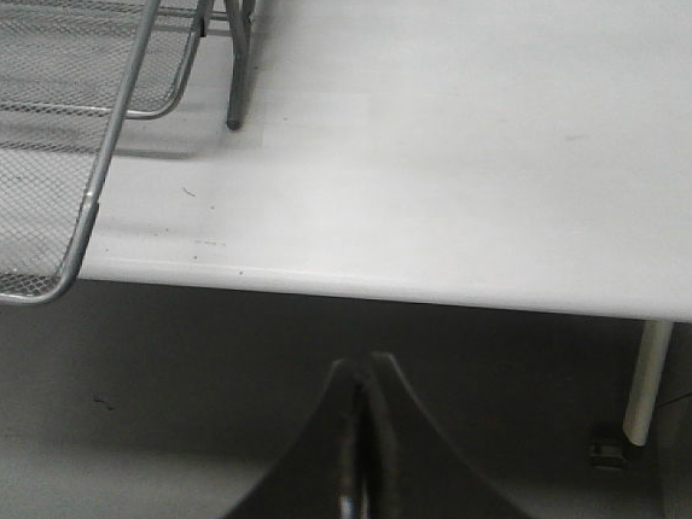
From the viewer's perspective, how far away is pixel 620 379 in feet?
3.582

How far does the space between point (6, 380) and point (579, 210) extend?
3.637 feet

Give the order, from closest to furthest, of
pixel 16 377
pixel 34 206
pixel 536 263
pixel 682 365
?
pixel 536 263, pixel 34 206, pixel 682 365, pixel 16 377

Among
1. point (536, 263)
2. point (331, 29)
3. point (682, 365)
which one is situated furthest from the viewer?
point (682, 365)

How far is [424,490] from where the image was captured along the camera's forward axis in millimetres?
70

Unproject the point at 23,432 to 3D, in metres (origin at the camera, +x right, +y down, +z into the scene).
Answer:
(-0.577, 0.310, 1.095)

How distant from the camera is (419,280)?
1.242 feet

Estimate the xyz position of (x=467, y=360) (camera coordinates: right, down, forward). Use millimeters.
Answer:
(228, 188, 1113)

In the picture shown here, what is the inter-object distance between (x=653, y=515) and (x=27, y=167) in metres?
1.054

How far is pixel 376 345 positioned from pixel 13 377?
0.676 metres

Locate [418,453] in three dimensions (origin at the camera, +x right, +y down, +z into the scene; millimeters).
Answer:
(9, 25, 78)

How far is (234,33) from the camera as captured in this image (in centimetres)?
41.9

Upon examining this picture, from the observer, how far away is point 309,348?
1.123m

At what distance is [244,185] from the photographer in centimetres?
40.9

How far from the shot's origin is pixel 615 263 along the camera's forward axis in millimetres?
379

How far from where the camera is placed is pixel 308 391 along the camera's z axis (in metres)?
1.097

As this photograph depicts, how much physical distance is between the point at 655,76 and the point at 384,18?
207 mm

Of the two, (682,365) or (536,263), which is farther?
(682,365)

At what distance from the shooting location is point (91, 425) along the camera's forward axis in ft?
3.594

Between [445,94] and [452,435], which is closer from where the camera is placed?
[445,94]

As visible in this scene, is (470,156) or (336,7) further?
(336,7)

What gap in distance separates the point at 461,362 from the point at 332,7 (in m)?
0.786

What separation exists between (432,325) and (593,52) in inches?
29.45
